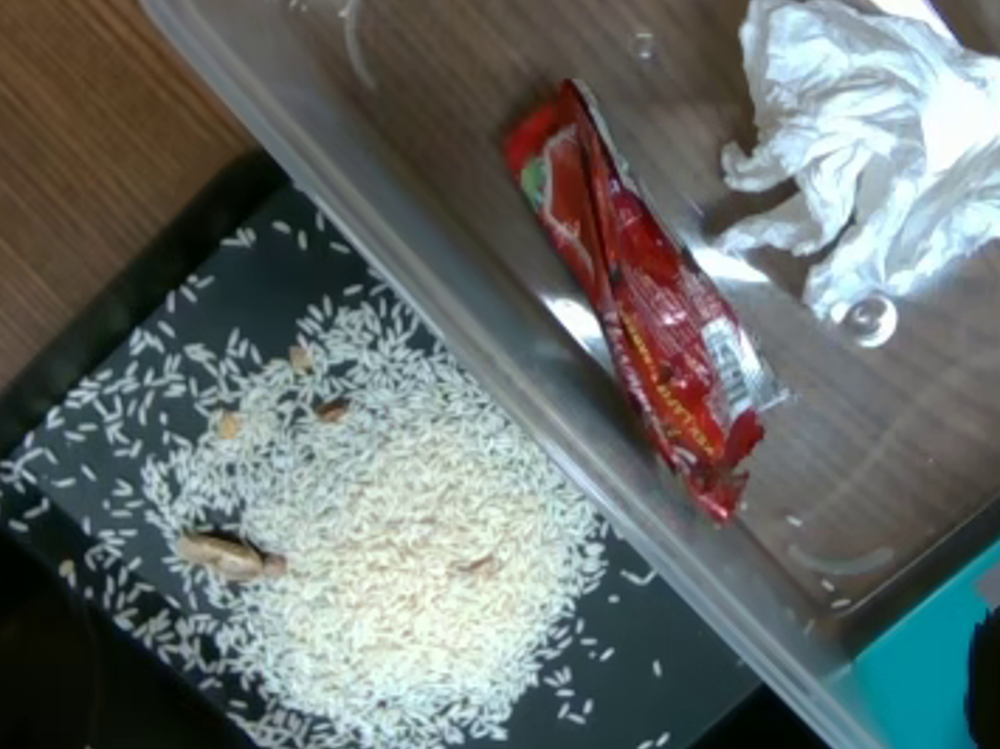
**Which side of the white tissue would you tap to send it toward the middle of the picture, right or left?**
right

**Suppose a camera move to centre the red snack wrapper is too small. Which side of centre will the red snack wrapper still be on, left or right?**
right

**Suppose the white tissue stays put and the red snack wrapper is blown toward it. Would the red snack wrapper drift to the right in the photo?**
yes

